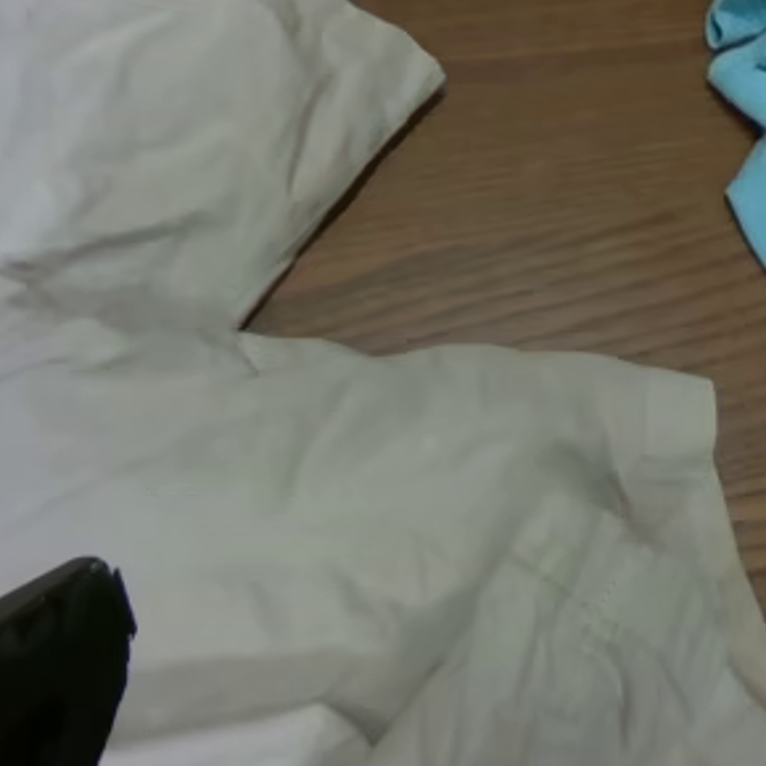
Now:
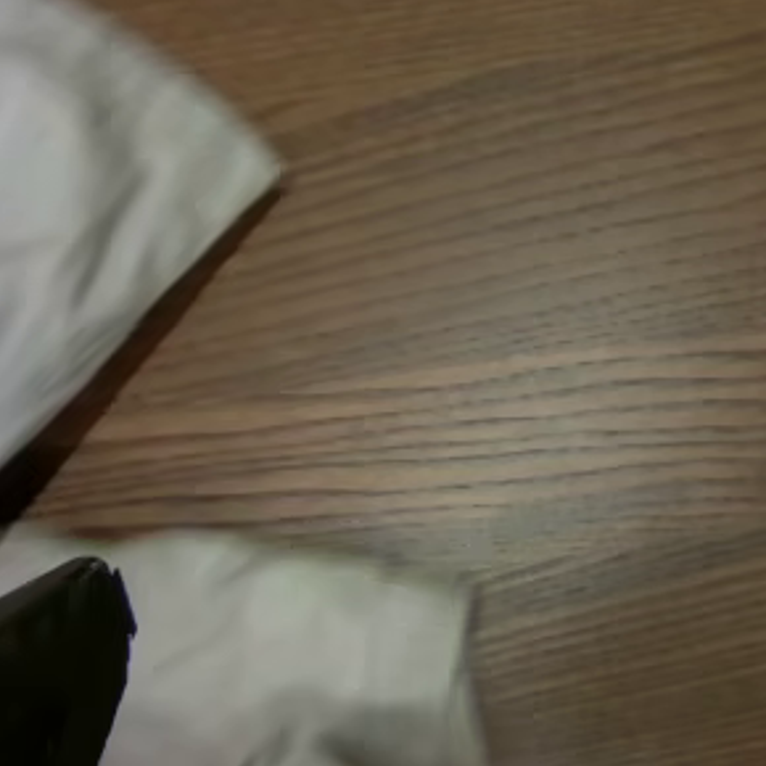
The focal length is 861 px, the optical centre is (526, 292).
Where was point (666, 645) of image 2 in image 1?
out of view
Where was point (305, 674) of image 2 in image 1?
out of view
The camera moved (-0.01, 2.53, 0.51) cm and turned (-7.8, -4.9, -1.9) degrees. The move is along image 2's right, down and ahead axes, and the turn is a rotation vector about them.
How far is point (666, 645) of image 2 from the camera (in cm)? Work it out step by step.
Same point in image 1: out of view, so can't triangulate
Estimated depth ≈ 28.6 cm
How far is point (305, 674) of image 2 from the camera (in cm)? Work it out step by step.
Same point in image 1: out of view, so can't triangulate
Estimated depth ≈ 28.8 cm
